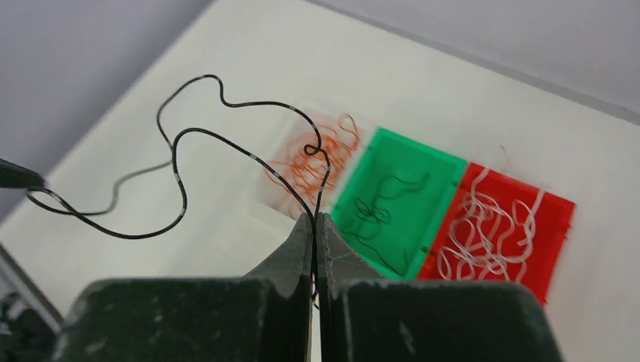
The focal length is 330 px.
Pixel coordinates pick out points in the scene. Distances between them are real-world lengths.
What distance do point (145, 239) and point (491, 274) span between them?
502 millimetres

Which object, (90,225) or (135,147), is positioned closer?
(90,225)

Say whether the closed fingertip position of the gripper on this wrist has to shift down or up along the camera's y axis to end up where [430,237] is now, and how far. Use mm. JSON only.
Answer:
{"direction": "down", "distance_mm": 46}

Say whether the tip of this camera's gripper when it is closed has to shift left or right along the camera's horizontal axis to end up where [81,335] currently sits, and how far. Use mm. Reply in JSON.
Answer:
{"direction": "left", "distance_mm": 21}

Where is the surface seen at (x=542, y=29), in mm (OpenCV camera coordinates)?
(311, -213, 448)

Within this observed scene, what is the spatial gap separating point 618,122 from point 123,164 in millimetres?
787

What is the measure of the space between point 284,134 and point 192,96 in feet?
0.686

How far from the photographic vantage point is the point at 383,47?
581 mm

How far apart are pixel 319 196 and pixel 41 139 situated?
0.549 m

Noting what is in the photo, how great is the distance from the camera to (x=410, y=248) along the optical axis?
17.17 inches

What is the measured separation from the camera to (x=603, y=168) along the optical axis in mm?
439

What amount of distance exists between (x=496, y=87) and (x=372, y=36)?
0.232m

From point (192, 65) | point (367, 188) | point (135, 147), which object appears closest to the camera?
point (367, 188)

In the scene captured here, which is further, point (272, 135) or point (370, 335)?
point (272, 135)

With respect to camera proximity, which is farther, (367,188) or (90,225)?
(90,225)

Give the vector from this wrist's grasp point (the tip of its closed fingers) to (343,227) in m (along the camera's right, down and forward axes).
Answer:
(0.036, 0.044, 0.290)

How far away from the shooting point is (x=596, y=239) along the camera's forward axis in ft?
1.340

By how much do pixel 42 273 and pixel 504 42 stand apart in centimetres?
82.2

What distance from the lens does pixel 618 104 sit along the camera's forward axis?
1.539 feet

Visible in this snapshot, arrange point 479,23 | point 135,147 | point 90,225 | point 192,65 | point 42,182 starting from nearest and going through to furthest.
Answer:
point 42,182, point 479,23, point 90,225, point 135,147, point 192,65

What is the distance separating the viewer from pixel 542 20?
440 millimetres

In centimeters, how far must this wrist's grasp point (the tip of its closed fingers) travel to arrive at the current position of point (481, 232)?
33.3

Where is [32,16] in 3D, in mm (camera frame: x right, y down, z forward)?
(-451, -261, 511)

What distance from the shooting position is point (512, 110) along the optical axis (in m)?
0.494

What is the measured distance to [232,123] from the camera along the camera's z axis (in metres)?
0.575

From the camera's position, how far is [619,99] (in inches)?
18.33

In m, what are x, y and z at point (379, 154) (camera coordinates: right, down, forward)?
(0.082, -0.038, 0.440)
